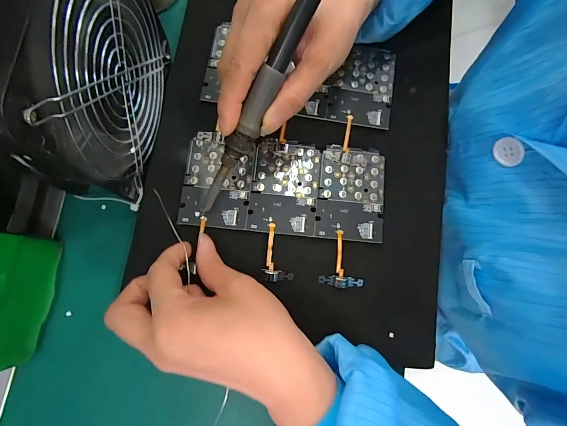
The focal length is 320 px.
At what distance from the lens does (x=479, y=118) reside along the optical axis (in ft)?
0.790

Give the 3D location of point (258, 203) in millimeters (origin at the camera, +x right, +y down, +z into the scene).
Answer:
(-20, -8, 266)

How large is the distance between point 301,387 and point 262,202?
0.138 m

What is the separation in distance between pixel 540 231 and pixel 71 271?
1.106 ft

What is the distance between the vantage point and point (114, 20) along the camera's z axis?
19.8cm

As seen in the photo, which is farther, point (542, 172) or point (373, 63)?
point (373, 63)

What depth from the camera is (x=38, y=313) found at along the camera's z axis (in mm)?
241

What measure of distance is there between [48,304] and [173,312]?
14.0 cm

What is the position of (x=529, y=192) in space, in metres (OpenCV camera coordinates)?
(0.161, -0.013, 0.209)

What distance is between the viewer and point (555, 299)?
6.95 inches

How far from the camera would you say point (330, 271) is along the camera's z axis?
0.259 meters

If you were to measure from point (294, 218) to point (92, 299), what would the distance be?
0.182 m

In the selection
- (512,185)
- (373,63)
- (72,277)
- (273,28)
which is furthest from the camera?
(373,63)

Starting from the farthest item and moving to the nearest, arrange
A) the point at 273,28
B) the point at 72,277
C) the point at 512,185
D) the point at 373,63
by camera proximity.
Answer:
the point at 373,63 > the point at 72,277 > the point at 512,185 > the point at 273,28

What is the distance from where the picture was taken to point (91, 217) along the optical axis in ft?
0.876

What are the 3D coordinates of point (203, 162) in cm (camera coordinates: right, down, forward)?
(-6.8, -4.2, 27.2)

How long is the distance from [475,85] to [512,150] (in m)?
0.070

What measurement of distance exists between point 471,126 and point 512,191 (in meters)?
0.059

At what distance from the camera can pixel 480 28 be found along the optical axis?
541mm

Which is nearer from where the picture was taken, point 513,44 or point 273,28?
point 273,28

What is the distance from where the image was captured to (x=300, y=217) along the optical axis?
0.265m

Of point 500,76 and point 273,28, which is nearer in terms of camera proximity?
point 273,28

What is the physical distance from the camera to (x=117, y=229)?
0.278 metres
